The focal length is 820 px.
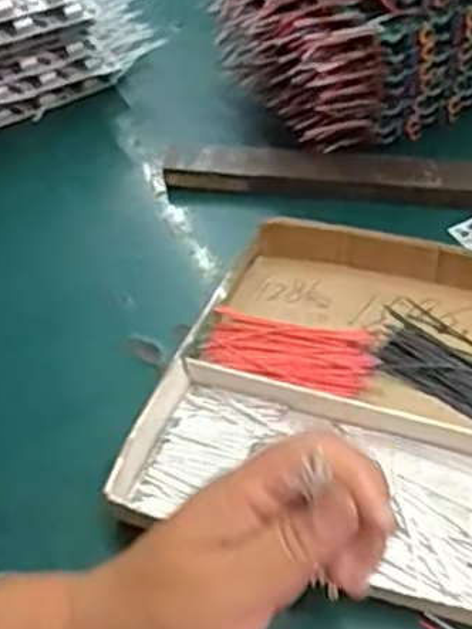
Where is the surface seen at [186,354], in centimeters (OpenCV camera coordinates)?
(-2.5, 2.2, 43.5)

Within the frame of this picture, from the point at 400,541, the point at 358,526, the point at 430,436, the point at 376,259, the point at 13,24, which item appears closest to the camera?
the point at 358,526

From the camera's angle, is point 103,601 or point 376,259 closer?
point 103,601

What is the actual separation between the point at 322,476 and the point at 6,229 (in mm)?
355

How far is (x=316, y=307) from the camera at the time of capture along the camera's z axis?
1.528ft

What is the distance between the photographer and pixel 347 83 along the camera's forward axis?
52.9 cm

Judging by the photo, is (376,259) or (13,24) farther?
(13,24)

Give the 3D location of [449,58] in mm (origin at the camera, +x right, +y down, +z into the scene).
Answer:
(135, -158, 530)

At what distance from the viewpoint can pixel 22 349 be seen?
0.480m

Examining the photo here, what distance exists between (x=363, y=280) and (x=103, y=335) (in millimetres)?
152

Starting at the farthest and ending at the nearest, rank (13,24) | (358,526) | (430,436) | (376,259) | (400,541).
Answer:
1. (13,24)
2. (376,259)
3. (430,436)
4. (400,541)
5. (358,526)

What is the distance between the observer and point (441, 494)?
14.98 inches

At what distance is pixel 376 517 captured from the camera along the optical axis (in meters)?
0.260

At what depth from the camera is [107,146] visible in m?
0.605

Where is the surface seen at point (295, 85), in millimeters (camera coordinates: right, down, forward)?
(39, -145, 554)

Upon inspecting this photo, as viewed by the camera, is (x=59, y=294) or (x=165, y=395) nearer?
(x=165, y=395)

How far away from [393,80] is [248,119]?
0.536 ft

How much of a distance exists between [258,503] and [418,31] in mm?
333

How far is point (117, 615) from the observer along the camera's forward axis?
0.881ft

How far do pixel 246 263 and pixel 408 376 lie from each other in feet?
0.409

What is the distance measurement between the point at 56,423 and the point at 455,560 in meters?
0.224

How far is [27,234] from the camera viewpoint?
541 mm

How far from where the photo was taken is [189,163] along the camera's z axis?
0.559 meters
